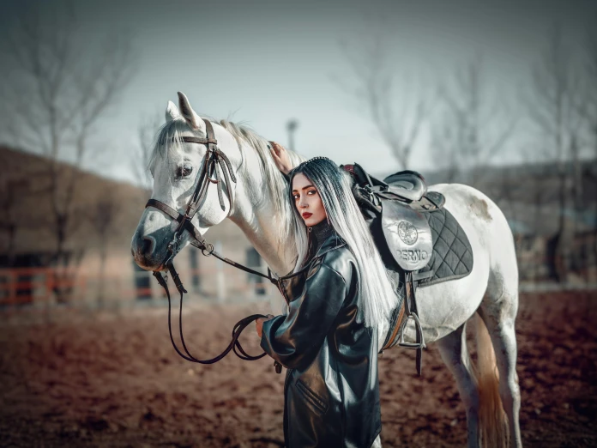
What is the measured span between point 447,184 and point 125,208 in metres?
21.6

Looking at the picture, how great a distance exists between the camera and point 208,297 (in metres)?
13.3

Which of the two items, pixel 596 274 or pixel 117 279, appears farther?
pixel 596 274

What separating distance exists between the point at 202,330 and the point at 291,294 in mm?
7044

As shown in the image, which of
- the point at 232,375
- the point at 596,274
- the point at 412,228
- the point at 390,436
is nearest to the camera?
the point at 412,228

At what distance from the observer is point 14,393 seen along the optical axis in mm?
5346

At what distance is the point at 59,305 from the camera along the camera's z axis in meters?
11.8

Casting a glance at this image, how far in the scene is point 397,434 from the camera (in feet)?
12.1

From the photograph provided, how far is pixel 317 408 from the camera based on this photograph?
150 cm

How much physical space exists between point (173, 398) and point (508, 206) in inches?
604

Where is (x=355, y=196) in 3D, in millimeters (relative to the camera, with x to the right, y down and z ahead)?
(286, -140, 2117)

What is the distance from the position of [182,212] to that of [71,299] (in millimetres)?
12173

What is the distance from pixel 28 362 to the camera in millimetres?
6710

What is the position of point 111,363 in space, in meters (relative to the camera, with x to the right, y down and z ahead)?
(-2.91, 2.17, 6.68)

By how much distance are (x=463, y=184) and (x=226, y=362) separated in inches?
186

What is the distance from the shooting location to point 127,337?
8.11 metres

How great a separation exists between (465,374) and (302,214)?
2062mm

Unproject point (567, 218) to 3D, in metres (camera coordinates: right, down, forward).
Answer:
(13.13, -0.27, 20.38)

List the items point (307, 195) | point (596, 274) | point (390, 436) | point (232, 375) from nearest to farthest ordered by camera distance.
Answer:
point (307, 195), point (390, 436), point (232, 375), point (596, 274)

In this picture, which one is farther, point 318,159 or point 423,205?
point 423,205

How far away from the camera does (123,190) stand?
24996 millimetres

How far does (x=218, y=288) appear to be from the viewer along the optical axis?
13.2 metres
